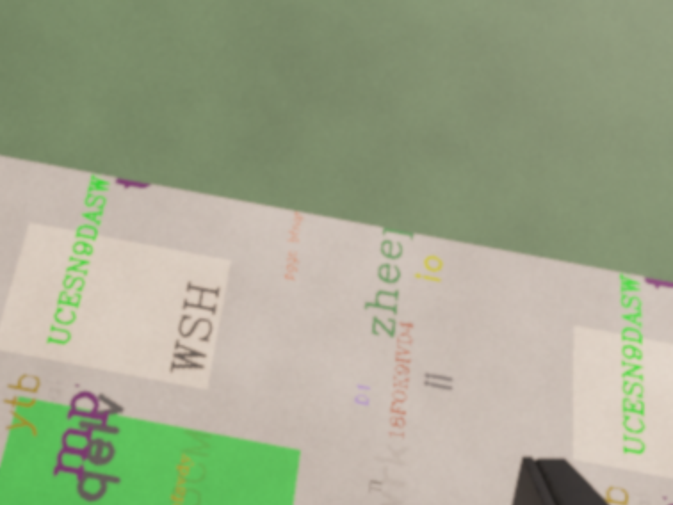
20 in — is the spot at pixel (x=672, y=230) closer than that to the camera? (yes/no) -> yes
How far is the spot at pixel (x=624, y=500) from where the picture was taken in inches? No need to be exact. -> 8 in
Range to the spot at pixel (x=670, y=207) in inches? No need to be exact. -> 9 in
